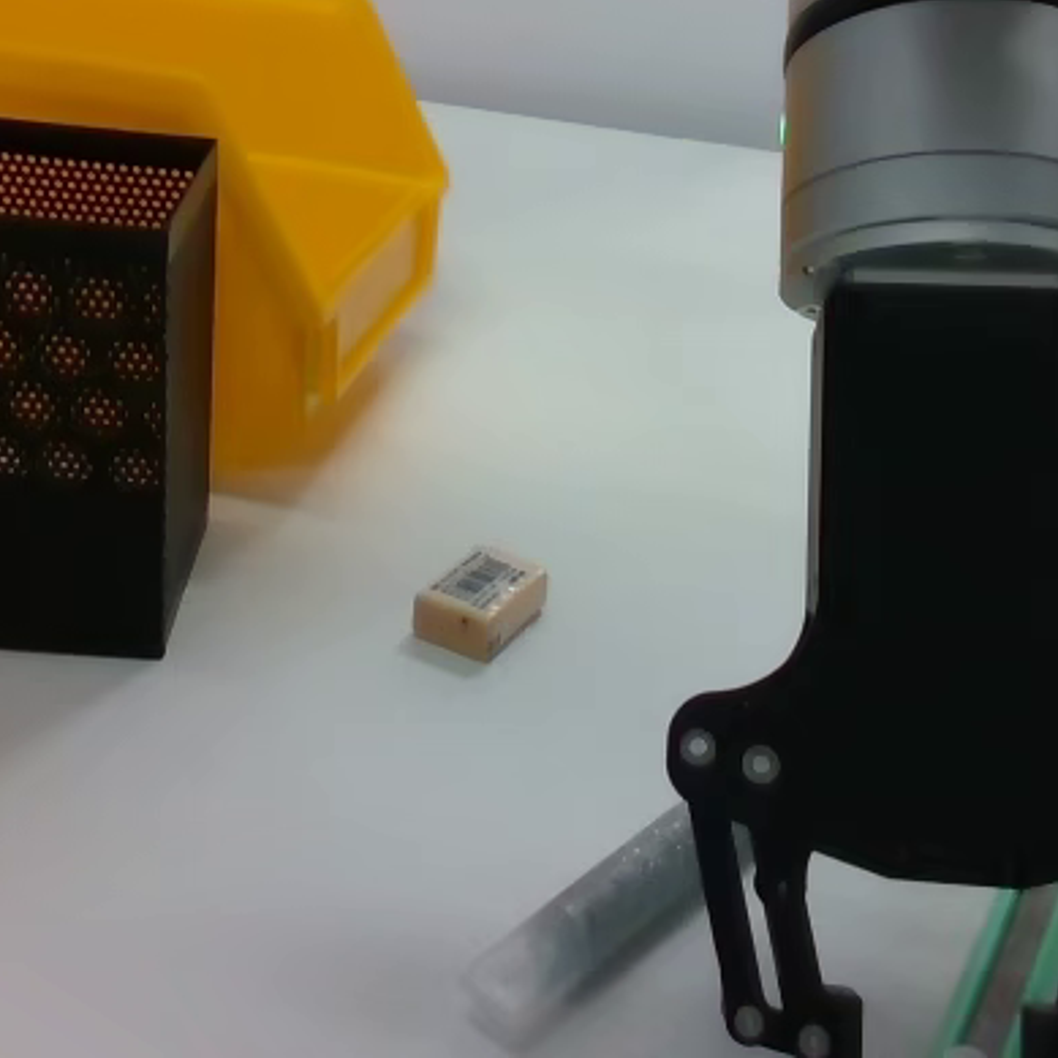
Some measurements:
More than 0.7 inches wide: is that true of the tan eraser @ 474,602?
yes

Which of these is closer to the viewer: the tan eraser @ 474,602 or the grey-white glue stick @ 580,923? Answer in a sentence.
The grey-white glue stick is nearer the lens.

